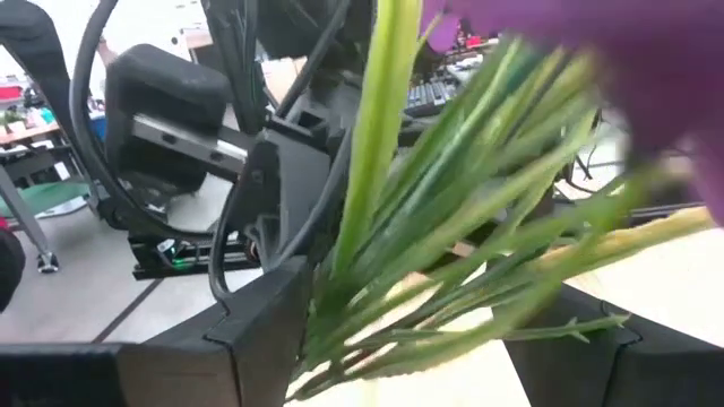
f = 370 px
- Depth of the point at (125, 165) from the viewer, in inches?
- 6 in
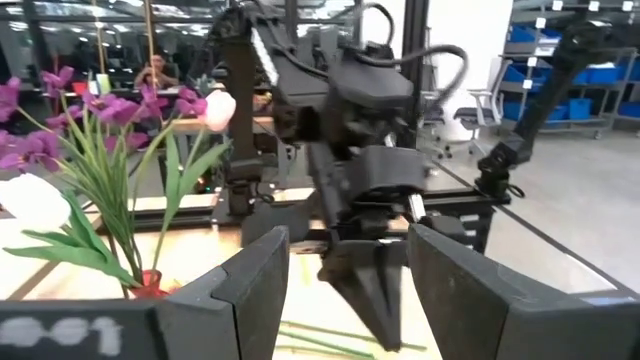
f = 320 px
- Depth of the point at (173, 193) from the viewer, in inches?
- 14 in
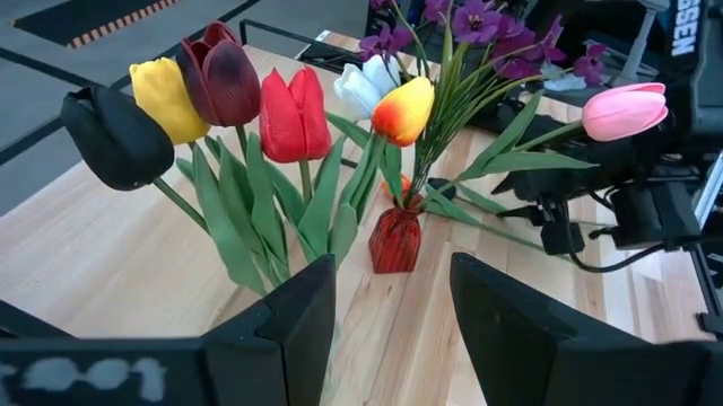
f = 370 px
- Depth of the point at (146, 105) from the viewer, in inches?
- 7 in
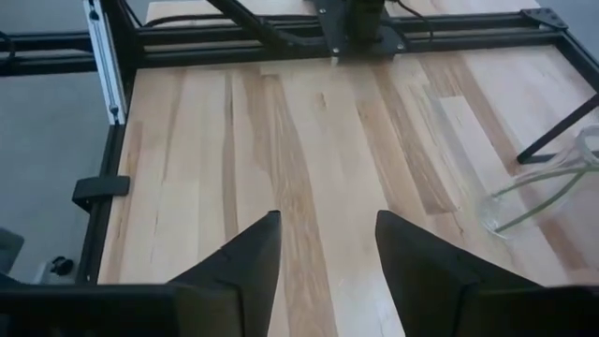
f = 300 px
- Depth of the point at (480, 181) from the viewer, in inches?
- 15 in
